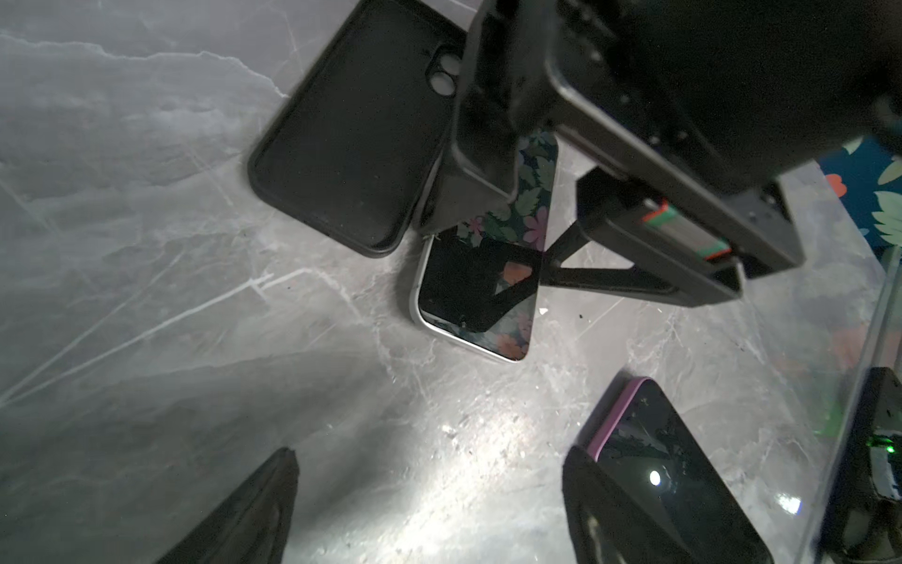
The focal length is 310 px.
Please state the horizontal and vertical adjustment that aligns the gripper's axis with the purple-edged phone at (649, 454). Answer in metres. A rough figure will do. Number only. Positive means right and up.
+0.12, -0.07
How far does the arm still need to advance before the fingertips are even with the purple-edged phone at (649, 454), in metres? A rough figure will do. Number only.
0.06
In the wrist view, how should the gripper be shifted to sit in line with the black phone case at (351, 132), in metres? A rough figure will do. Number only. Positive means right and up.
-0.04, +0.08
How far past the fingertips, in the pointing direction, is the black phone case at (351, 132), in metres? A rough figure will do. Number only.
0.12
